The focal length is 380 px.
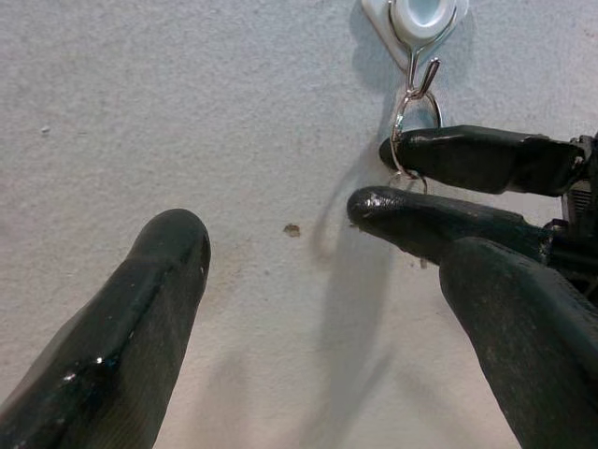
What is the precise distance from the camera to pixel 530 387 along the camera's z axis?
0.223ft

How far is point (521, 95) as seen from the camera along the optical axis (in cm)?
18.8

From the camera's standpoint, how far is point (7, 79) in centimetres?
11.9

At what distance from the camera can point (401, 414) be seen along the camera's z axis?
0.266 m

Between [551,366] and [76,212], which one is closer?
[551,366]

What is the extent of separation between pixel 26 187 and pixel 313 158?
10.9 cm

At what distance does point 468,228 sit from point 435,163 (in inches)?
1.59

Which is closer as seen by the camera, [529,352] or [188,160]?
[529,352]

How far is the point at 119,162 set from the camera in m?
0.141

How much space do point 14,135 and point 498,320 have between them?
0.154m

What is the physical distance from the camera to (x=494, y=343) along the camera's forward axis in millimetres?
79

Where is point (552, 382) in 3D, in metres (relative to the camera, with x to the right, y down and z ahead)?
(0.042, 0.026, 0.062)

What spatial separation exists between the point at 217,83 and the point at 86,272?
0.302 feet

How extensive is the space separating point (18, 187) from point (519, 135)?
182 mm

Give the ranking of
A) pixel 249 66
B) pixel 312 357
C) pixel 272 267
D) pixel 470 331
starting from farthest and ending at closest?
pixel 312 357 > pixel 272 267 > pixel 249 66 > pixel 470 331

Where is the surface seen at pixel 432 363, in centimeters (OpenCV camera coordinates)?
(8.8, 9.2, 25.4)

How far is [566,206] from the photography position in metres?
0.131

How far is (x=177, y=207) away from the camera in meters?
0.155

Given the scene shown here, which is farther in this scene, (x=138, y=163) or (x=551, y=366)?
(x=138, y=163)

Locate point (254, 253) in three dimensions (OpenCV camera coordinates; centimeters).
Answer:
(-2.2, 1.3, 17.8)

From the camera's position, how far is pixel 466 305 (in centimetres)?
9.1

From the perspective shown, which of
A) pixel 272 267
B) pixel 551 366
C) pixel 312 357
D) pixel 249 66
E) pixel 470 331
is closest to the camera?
pixel 551 366

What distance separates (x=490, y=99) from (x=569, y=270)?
10.0 cm
